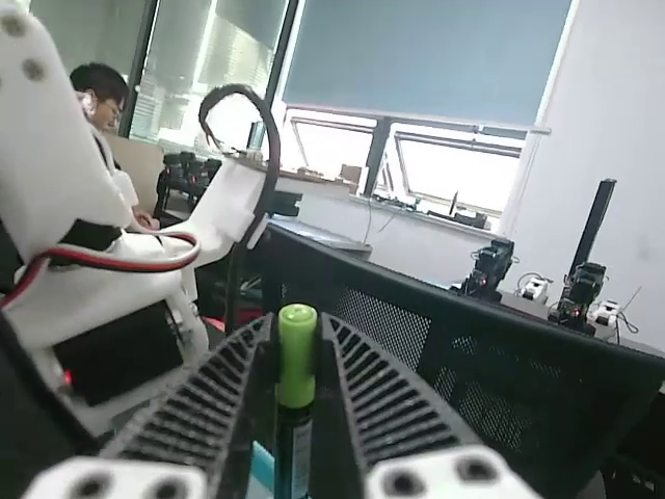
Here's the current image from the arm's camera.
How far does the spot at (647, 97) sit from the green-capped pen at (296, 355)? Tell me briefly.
About 7.6 feet apart.
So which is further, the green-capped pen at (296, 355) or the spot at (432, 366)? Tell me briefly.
the spot at (432, 366)
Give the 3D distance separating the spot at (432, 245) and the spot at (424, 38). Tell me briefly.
Estimated: 3.6 feet.
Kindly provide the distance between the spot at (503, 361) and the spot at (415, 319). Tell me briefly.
~0.3 feet
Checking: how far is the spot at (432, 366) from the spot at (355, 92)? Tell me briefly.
Close to 8.0 feet.
